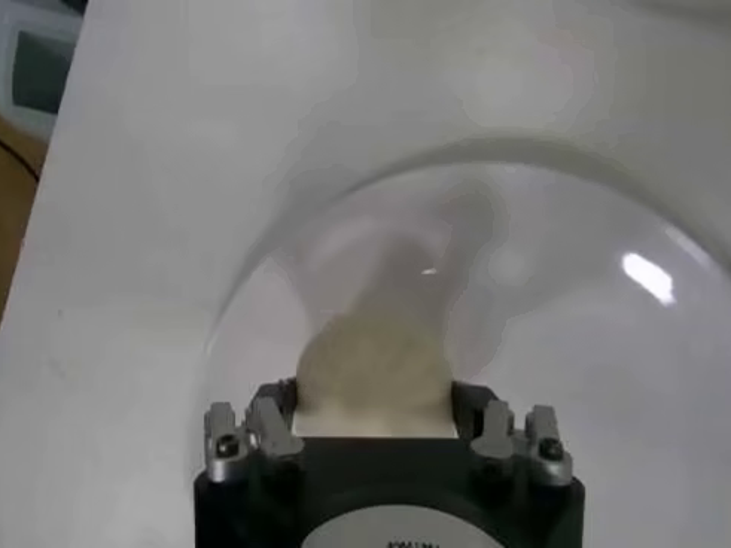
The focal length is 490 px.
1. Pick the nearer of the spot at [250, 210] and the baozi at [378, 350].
The baozi at [378, 350]
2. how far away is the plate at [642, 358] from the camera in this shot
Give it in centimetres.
Around 27.3 centimetres
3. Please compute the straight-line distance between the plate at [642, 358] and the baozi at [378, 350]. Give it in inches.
Around 6.1 inches
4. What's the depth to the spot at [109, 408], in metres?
Around 0.294 metres
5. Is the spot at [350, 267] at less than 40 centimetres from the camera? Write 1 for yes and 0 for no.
1
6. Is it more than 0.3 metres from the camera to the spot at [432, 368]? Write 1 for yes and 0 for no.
0
